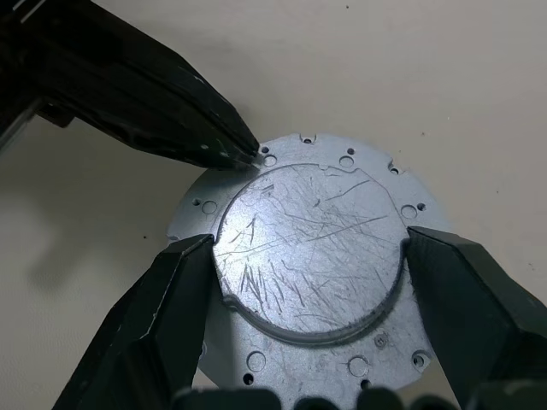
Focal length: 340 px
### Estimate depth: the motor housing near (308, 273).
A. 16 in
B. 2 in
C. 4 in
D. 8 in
C

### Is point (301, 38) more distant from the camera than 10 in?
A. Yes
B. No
B

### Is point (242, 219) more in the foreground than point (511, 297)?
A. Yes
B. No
B

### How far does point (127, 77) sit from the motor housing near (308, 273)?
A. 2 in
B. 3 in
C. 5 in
B

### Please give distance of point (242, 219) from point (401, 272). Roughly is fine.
2 in

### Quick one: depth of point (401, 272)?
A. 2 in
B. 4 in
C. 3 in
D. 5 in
B

